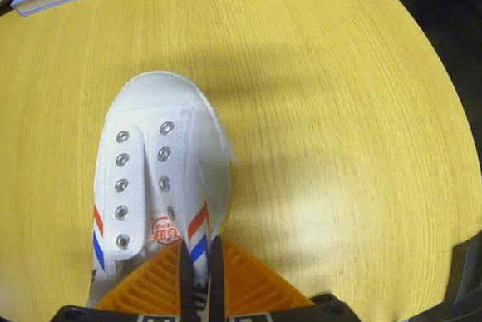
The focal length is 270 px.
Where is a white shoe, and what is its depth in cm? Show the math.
Pixel: (161, 172)
Edge pixels: (93, 187), (229, 194)
Apparent span = √((229 − 93)² + (194 − 187)²) = 136 px
Physical span ≈ 7.8 cm
Distance = focal length × physical span ÷ apparent span = 270 × 7.8 ÷ 136 = 15.5 cm
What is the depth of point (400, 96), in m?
0.20
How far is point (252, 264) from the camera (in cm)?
11.3
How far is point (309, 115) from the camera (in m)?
0.21
